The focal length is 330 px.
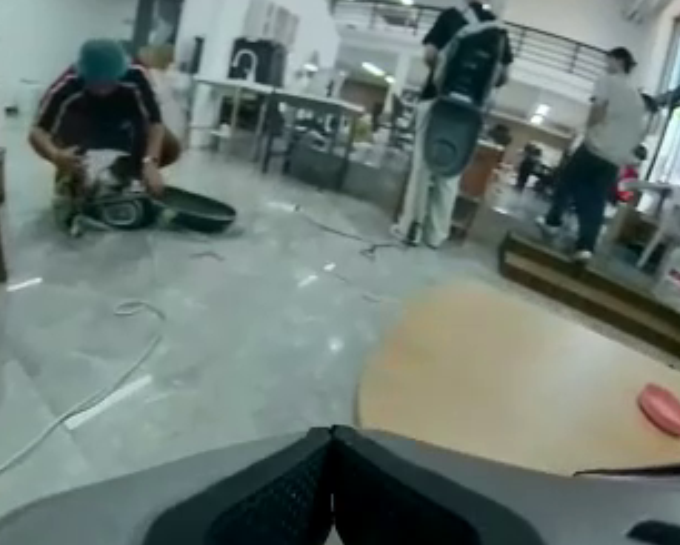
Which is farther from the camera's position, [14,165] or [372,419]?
[14,165]

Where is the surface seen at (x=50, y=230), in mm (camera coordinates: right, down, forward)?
(-1236, -175, 1154)

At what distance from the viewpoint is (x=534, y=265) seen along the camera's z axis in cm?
212.0

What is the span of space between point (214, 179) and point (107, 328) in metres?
1.843

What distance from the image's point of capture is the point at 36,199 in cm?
135.7

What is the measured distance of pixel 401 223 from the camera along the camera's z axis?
7.097 feet

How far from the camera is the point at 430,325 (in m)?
0.395

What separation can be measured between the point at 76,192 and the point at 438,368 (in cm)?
165.3

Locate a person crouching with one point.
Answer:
(103, 127)

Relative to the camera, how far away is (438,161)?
188.8cm

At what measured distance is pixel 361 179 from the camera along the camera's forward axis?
296.8cm

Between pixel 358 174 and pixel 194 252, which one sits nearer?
pixel 194 252

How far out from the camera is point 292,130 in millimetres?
3209

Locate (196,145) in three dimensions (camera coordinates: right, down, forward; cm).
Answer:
(-162.0, -144.2, 348.6)

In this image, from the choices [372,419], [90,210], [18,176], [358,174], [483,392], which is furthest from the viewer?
[358,174]

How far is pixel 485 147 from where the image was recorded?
2.130 meters

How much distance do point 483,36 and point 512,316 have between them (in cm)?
173.6

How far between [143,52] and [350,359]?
4.812 metres
